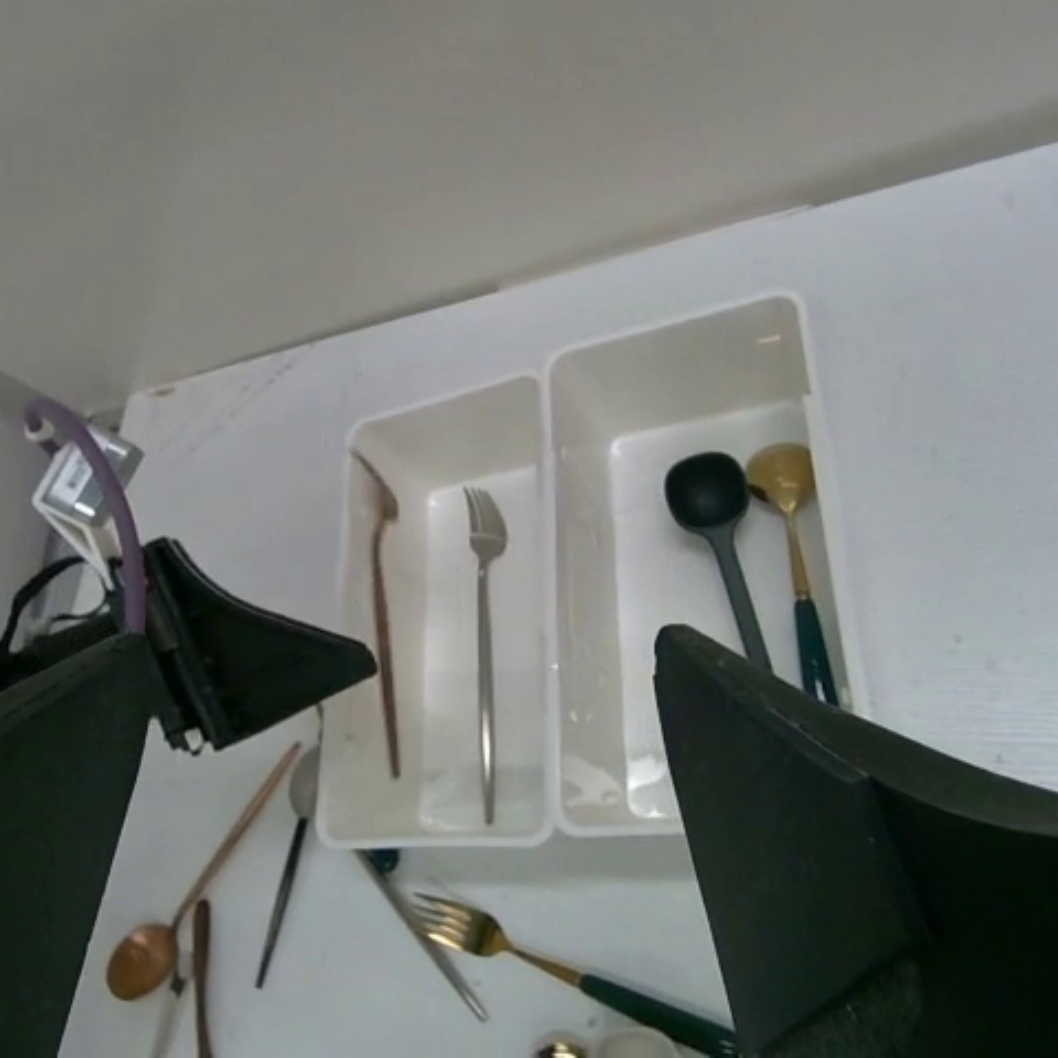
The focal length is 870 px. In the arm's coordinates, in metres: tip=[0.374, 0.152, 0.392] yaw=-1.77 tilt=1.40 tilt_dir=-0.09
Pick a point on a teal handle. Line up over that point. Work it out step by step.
Teal handle: pixel (600, 990)
Spot straight below the gripper: (815, 877)
Gap right in the image ≈ -0.115 m
Gap up in the image ≈ -0.048 m
Image right, in the arm's axes = (cos(yaw), sin(yaw)) = (cos(-1.77), sin(-1.77)) = (-0.198, -0.980)
Image up, in the arm's axes = (-sin(yaw), cos(yaw)) = (0.980, -0.198)
Move = gap right * image right + gap up * image up = -0.115 * (-0.198, -0.980) + (-0.048) * (0.980, -0.198) = (-0.024, 0.122) m
New position = tip + move = (0.374, 0.152) + (-0.024, 0.122) = (0.350, 0.274) m
Distance to move = sqrt((-0.024)^2 + 0.122^2) = 0.124 m
Already lined up (within 0.02 m)? 0.124 >= 0.02, so no
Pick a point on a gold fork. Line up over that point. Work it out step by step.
Gold fork: pixel (463, 926)
Spot straight below the gripper: (815, 877)
Gap right in the image ≈ -0.196 m
Gap up in the image ≈ -0.012 m
Image right, in the arm's axes = (cos(yaw), sin(yaw)) = (cos(-1.77), sin(-1.77)) = (-0.198, -0.980)
Image up, in the arm's axes = (-sin(yaw), cos(yaw)) = (0.980, -0.198)
Move = gap right * image right + gap up * image up = -0.196 * (-0.198, -0.980) + (-0.012) * (0.980, -0.198) = (0.027, 0.194) m
New position = tip + move = (0.374, 0.152) + (0.027, 0.194) = (0.401, 0.346) m
Distance to move = sqrt(0.027^2 + 0.194^2) = 0.196 m
Already lined up (within 0.02 m)? 0.196 >= 0.02, so no
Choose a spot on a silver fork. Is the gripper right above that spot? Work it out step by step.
Silver fork: pixel (483, 516)
Spot straight below the gripper: (815, 877)
Gap right in the image ≈ -0.162 m
Gap up in the image ≈ 0.242 m
Image right, in the arm's axes = (cos(yaw), sin(yaw)) = (cos(-1.77), sin(-1.77)) = (-0.198, -0.980)
Image up, in the arm's axes = (-sin(yaw), cos(yaw)) = (0.980, -0.198)
Move = gap right * image right + gap up * image up = -0.162 * (-0.198, -0.980) + 0.242 * (0.980, -0.198) = (0.269, 0.111) m
New position = tip + move = (0.374, 0.152) + (0.269, 0.111) = (0.643, 0.263) m
Distance to move = sqrt(0.269^2 + 0.111^2) = 0.291 m
Lined up (within 0.02 m)? 0.291 >= 0.02, so no
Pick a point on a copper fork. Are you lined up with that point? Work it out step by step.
Copper fork: pixel (386, 497)
Spot straight below the gripper: (815, 877)
Gap right in the image ≈ -0.210 m
Gap up in the image ≈ 0.249 m
Image right, in the arm's axes = (cos(yaw), sin(yaw)) = (cos(-1.77), sin(-1.77)) = (-0.198, -0.980)
Image up, in the arm's axes = (-sin(yaw), cos(yaw)) = (0.980, -0.198)
Move = gap right * image right + gap up * image up = -0.210 * (-0.198, -0.980) + 0.249 * (0.980, -0.198) = (0.286, 0.156) m
New position = tip + move = (0.374, 0.152) + (0.286, 0.156) = (0.660, 0.308) m
Distance to move = sqrt(0.286^2 + 0.156^2) = 0.326 m
Lined up (within 0.02 m)? 0.326 >= 0.02, so no
